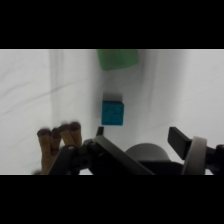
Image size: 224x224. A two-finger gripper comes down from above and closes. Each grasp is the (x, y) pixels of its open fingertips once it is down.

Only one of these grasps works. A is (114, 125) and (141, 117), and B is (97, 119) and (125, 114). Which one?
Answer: B

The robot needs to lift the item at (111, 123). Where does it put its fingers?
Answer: [[98, 111], [125, 112]]

